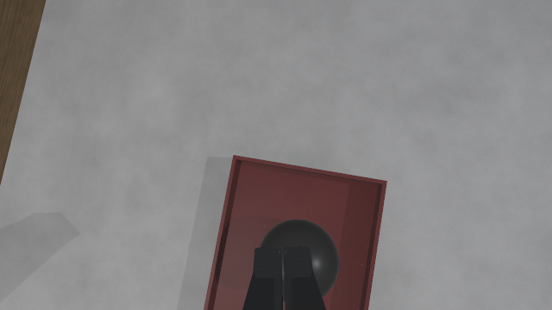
Q: Which one's further back, the ball at (312, 239) or the tray at (298, 198)?
A: the tray
Q: How far apart, point to point, are the tray at (298, 198) and the surface at (212, 40)?
A: roughly 160 mm
Q: What's nearer the camera in this picture, the surface at (429, 232) or the surface at (212, 40)?
A: the surface at (429, 232)
Q: From the viewpoint of this shot, is the surface at (118, 33) under 200 mm away? Return a boolean.
A: false
